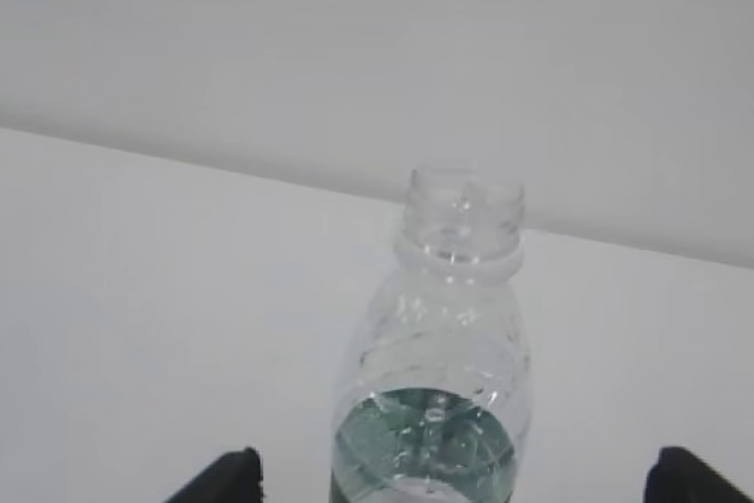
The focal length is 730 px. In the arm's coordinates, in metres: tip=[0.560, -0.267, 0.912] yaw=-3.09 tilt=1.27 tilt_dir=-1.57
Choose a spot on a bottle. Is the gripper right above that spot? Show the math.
Bottle: at (426, 484)
Where the gripper would land: below the image
Gap right in the image: about 0.005 m
Gap up in the image: about 0.046 m
Image right, in the arm's axes = (cos(yaw), sin(yaw)) = (cos(-3.09), sin(-3.09)) = (-0.999, -0.052)
Image up, in the arm's axes = (-sin(yaw), cos(yaw)) = (0.052, -0.999)
Move = gap right * image right + gap up * image up = 0.005 * (-0.999, -0.052) + 0.046 * (0.052, -0.999) = (-0.003, -0.046) m
New position = tip + move = (0.560, -0.267) + (-0.003, -0.046) = (0.557, -0.313) m
Length of the move = sqrt((-0.003)^2 + (-0.046)^2) = 0.046 m
Lined up (within 0.02 m)? 0.046 >= 0.02, so no
